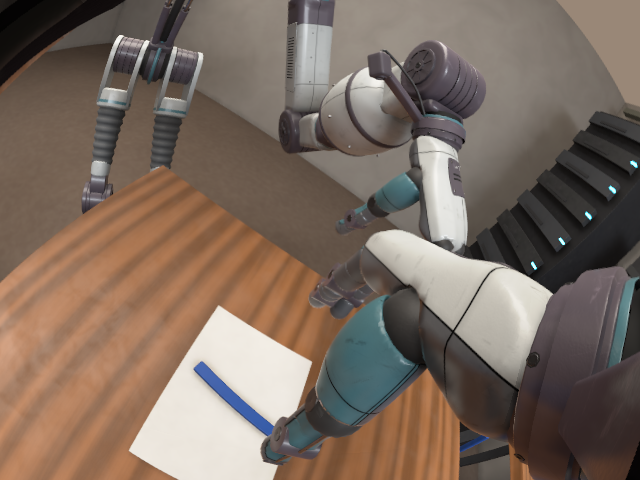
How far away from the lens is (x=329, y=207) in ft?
7.656

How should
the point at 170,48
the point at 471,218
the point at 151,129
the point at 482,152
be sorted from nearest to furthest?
the point at 170,48, the point at 151,129, the point at 482,152, the point at 471,218

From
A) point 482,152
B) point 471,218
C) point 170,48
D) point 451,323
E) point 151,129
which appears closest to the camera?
point 451,323

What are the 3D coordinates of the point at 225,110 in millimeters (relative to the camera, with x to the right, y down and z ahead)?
(-990, -1356, 2515)

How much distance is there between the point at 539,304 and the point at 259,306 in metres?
0.431

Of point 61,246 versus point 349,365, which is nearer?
point 349,365

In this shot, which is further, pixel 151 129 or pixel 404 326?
pixel 151 129

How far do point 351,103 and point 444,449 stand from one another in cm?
68.3

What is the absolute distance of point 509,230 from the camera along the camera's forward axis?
168.0cm

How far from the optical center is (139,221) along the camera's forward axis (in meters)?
0.405

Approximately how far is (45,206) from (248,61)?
221.9cm

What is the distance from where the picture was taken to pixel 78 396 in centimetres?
19.4

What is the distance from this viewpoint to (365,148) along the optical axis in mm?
402

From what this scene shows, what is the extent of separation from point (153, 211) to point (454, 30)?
8.544 feet

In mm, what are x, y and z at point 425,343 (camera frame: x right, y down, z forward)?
(34, 33, 79)

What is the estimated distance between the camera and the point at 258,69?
2273 mm

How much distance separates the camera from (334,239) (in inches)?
81.05

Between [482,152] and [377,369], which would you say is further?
[482,152]

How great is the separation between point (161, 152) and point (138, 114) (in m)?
1.640

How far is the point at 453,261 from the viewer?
3.48 inches

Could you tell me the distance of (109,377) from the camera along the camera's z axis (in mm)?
236

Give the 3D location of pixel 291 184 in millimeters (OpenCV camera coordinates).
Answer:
(-238, -464, 2238)

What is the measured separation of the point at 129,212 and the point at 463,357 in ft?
1.691
